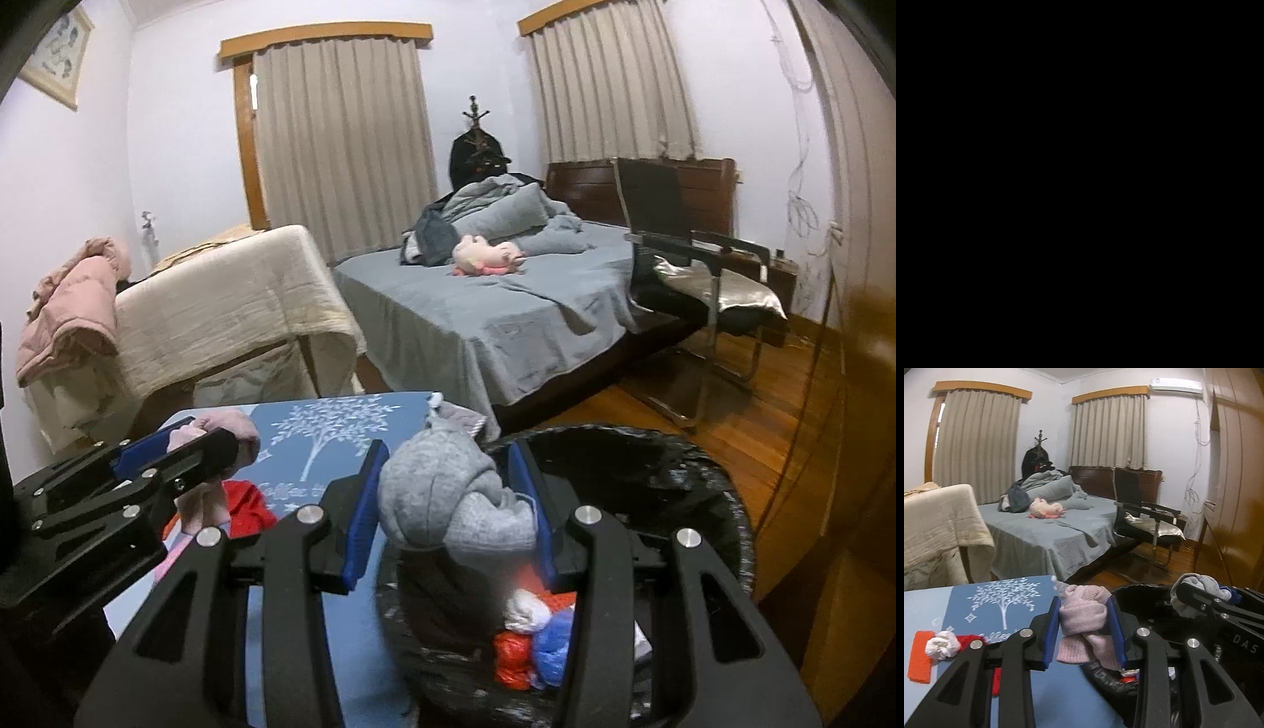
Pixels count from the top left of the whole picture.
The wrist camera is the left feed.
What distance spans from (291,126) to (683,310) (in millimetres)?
2809

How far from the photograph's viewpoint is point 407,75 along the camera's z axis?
2250mm

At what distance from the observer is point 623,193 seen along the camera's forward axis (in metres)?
1.03

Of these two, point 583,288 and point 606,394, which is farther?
point 606,394

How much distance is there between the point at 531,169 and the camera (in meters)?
2.97

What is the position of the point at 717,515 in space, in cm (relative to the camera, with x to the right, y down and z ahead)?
(25.0, 14.1, 22.7)

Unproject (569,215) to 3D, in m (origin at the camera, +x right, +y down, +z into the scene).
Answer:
(0.698, -0.860, 1.792)

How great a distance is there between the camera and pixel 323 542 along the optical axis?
0.232 feet

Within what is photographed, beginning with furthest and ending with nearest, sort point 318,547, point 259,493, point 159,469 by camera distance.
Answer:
point 259,493
point 159,469
point 318,547

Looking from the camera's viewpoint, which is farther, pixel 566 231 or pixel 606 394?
pixel 566 231

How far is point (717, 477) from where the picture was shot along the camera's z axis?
0.25 m

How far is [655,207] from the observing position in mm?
1083

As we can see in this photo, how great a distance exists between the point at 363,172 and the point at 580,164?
5.934 ft

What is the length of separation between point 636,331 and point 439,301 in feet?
2.59

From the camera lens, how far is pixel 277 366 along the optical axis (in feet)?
6.42

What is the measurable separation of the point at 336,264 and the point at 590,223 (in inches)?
81.15

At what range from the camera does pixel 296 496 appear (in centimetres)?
37.4
